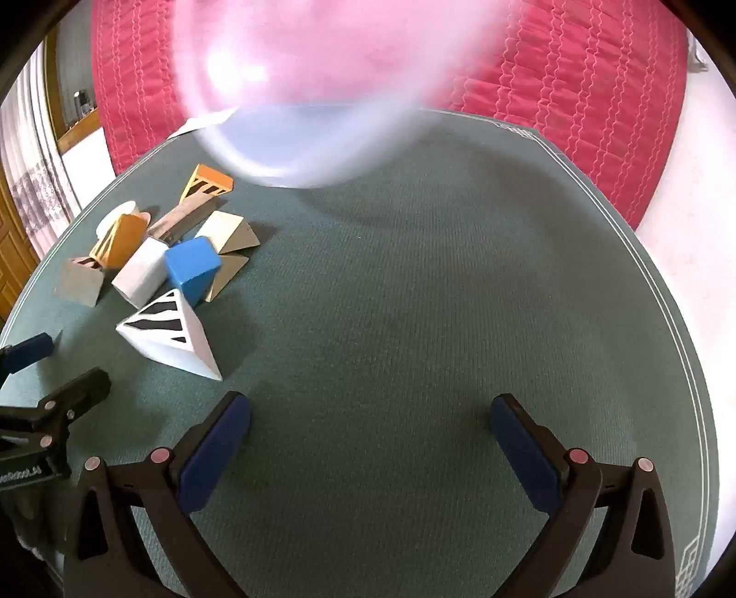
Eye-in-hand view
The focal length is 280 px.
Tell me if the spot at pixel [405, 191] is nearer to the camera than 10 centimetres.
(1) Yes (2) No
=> 2
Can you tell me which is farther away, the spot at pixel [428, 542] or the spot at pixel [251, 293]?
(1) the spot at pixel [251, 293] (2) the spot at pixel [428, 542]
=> 1
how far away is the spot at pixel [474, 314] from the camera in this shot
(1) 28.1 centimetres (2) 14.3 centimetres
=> 2
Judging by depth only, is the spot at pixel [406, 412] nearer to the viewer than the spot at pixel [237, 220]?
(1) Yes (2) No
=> 1
